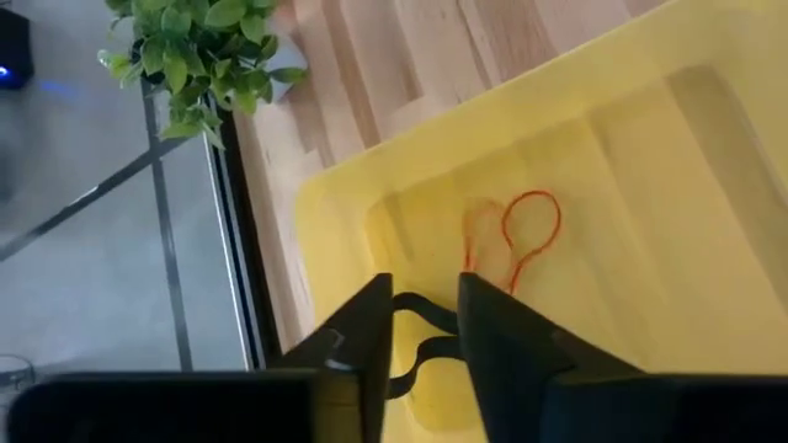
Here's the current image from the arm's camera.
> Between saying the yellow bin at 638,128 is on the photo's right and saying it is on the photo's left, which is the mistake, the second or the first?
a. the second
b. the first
a
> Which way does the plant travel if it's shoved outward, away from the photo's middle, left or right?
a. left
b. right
a
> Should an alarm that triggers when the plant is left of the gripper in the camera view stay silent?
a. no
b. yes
a
